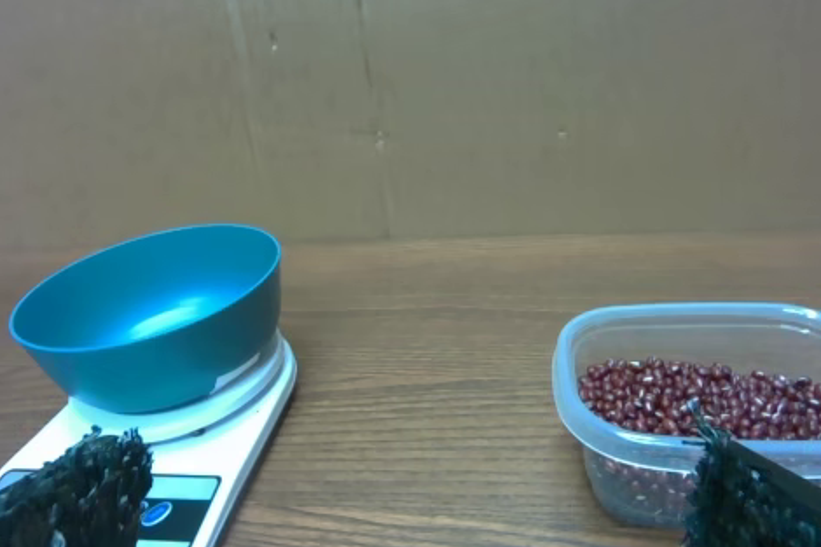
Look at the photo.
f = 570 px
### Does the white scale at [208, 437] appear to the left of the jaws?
yes

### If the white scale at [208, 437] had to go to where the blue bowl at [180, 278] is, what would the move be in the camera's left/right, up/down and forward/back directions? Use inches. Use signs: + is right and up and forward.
-2.4, +3.7, +4.0

